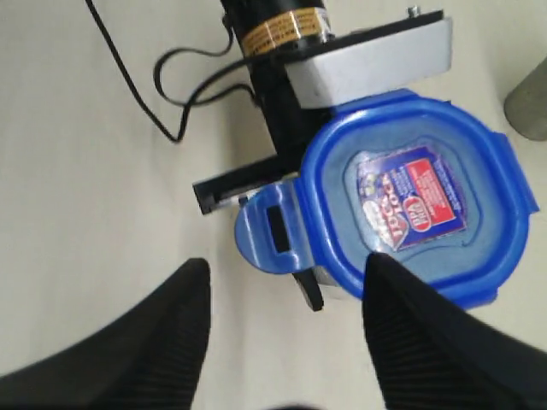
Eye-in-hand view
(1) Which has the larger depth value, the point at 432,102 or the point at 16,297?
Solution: The point at 16,297
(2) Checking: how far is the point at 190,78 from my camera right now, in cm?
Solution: 37.6 cm
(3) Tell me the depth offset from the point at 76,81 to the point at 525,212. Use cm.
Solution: -18.5 cm
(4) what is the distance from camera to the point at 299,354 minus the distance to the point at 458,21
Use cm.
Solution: -12.6 cm
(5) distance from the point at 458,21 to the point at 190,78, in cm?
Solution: 28.7 cm
